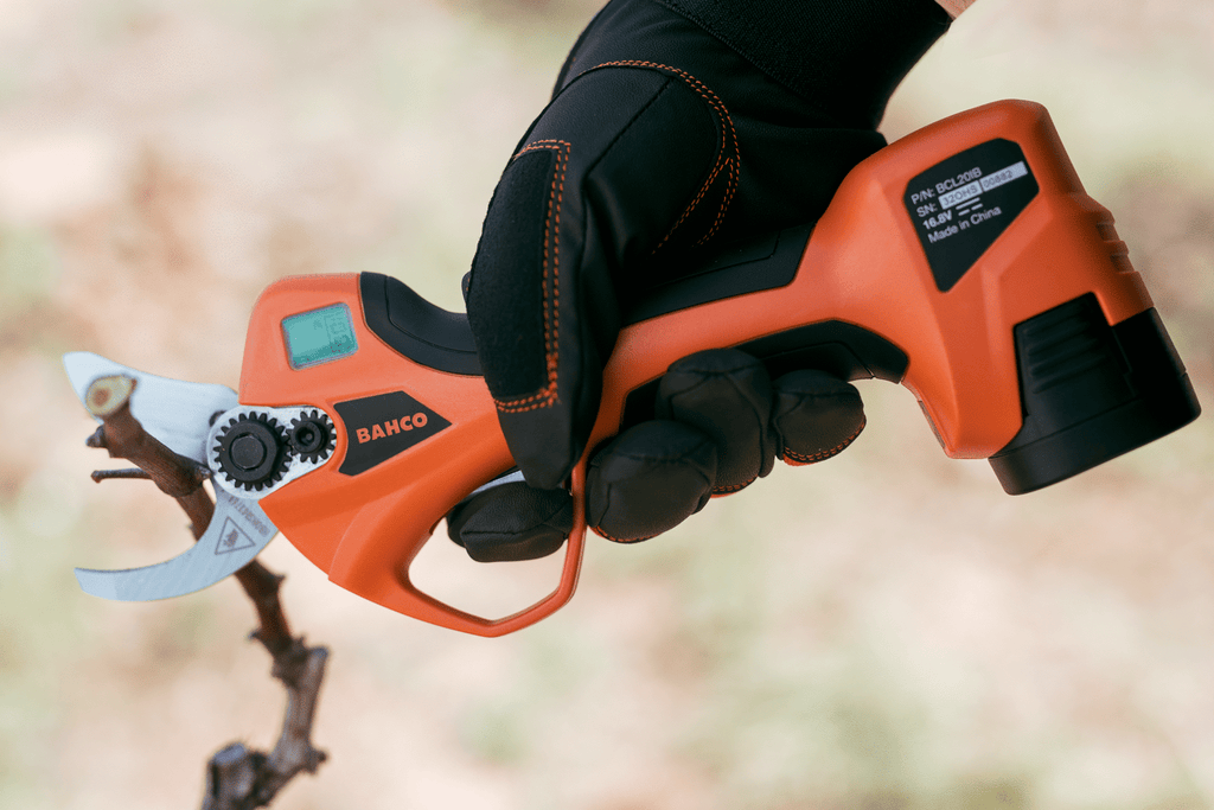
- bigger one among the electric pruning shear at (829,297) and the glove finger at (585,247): The electric pruning shear.
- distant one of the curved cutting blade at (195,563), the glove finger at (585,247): The curved cutting blade.
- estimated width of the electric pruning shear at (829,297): 0.08 m.
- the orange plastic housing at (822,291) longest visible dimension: 0.22 m.
